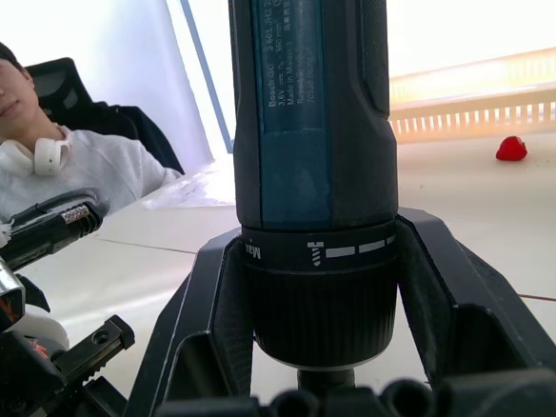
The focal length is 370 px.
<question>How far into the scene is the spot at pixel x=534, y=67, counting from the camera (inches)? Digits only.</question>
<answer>22.8</answer>
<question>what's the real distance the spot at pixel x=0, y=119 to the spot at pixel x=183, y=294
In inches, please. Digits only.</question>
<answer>38.8</answer>
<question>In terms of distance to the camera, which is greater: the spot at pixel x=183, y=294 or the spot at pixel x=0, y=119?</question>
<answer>spot at pixel x=0, y=119</answer>
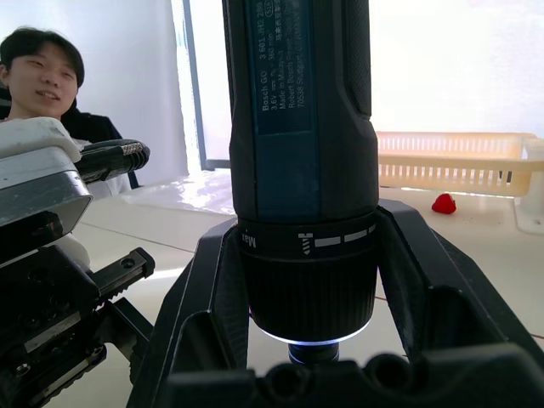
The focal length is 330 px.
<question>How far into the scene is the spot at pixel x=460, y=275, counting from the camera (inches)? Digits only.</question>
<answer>2.5</answer>
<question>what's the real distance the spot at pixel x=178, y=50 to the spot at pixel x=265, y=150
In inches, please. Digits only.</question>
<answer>38.7</answer>
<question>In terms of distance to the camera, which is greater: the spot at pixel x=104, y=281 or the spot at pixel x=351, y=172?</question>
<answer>spot at pixel x=104, y=281</answer>
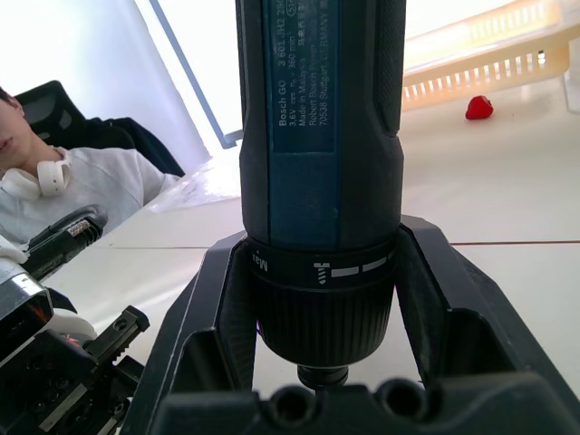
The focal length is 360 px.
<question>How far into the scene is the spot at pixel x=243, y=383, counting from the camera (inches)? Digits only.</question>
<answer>2.7</answer>
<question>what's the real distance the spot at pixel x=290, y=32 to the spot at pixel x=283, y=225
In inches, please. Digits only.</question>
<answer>1.4</answer>
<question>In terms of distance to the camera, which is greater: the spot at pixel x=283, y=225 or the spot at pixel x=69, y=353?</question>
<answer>spot at pixel x=69, y=353</answer>
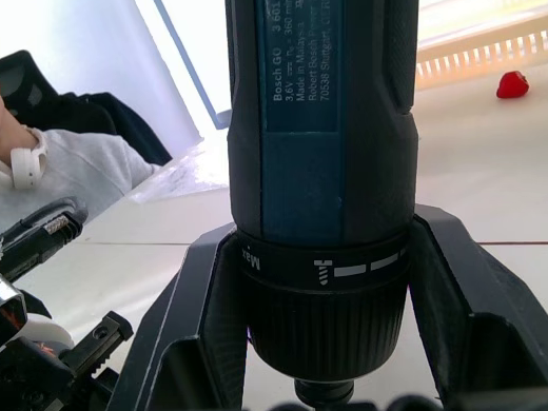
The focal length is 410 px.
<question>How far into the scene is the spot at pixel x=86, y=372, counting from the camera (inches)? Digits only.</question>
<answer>6.5</answer>
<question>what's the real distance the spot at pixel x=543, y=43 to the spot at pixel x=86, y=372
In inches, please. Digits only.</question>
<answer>16.7</answer>
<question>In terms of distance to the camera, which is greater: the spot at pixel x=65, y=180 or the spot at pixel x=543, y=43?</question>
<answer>spot at pixel x=65, y=180</answer>
